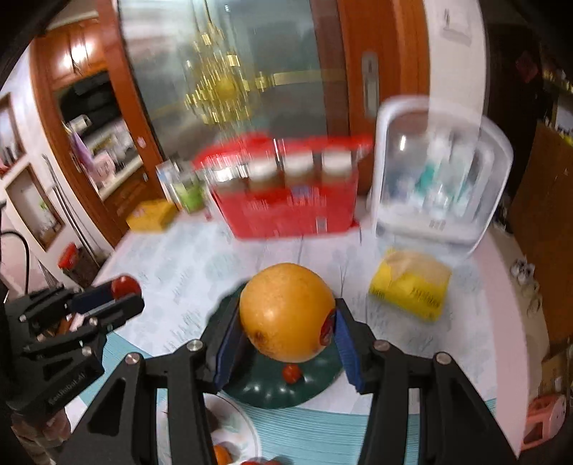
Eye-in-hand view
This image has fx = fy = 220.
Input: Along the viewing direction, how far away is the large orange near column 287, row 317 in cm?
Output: approx. 9.5 centimetres
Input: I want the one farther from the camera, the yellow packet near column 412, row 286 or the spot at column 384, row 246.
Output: the spot at column 384, row 246
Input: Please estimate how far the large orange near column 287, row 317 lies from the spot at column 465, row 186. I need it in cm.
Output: approx. 42.8 centimetres
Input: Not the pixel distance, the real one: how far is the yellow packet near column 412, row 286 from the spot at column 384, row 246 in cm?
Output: approx. 15.2 centimetres
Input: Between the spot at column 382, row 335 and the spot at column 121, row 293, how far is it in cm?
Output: approx. 35.8 centimetres
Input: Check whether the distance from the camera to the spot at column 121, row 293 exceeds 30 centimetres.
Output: no
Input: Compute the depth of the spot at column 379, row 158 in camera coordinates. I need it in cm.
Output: approx. 32.2 centimetres
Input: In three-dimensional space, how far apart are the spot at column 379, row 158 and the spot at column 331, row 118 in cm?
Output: approx. 24.1 centimetres
